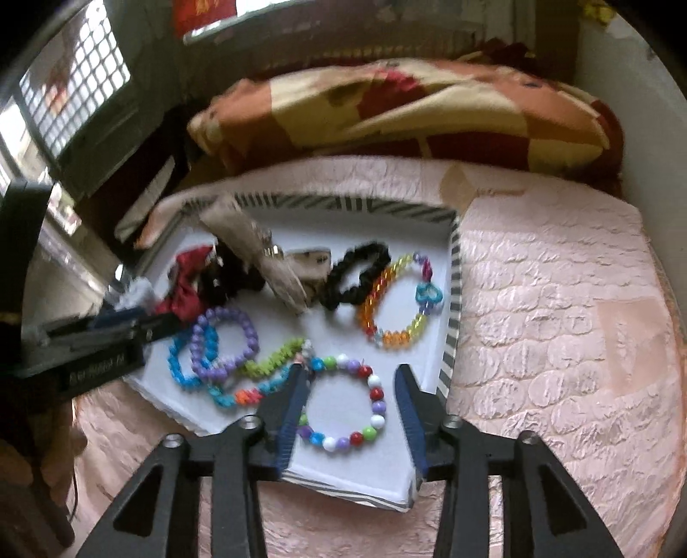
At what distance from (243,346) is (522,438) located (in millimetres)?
201

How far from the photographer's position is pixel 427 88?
0.219m

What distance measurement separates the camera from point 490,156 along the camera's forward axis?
0.817 ft

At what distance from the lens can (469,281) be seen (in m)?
0.208

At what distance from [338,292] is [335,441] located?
0.110 metres

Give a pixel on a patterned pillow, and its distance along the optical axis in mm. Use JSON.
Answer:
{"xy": [408, 112], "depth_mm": 230}

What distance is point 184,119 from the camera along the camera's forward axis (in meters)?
0.467

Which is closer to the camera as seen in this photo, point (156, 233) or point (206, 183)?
point (156, 233)

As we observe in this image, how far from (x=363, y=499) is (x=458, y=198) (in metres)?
0.279

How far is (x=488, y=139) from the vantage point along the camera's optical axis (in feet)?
0.761

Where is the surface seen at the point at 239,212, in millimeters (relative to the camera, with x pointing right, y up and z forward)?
(-81, 70, 182)

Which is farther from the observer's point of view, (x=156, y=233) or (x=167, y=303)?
(x=156, y=233)

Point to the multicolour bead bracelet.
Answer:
(378, 408)

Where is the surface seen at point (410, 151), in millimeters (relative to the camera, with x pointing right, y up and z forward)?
(78, 184, 274)

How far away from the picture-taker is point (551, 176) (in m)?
0.230

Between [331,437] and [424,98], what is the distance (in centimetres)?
34.1

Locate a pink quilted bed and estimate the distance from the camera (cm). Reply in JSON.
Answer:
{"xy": [558, 322], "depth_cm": 17.5}

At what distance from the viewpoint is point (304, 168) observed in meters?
0.278

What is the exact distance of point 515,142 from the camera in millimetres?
218

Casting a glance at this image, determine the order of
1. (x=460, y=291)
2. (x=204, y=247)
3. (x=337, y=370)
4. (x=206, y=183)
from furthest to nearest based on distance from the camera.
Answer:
1. (x=206, y=183)
2. (x=204, y=247)
3. (x=337, y=370)
4. (x=460, y=291)

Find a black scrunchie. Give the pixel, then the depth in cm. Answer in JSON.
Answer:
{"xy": [357, 275], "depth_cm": 22.2}
